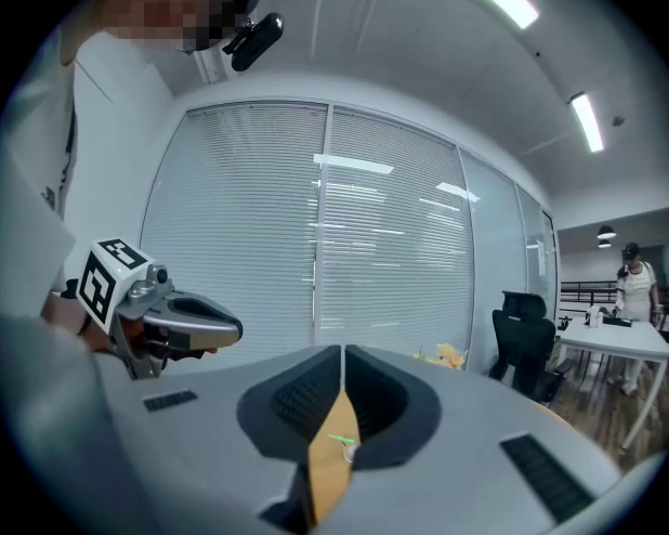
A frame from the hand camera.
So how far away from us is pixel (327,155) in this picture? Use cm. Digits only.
83.1
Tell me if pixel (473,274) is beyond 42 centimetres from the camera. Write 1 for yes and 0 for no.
1
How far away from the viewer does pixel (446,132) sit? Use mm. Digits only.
1013
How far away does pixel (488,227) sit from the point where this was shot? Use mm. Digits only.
1023
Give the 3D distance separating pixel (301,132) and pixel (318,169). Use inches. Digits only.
11.8
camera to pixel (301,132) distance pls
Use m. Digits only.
0.814
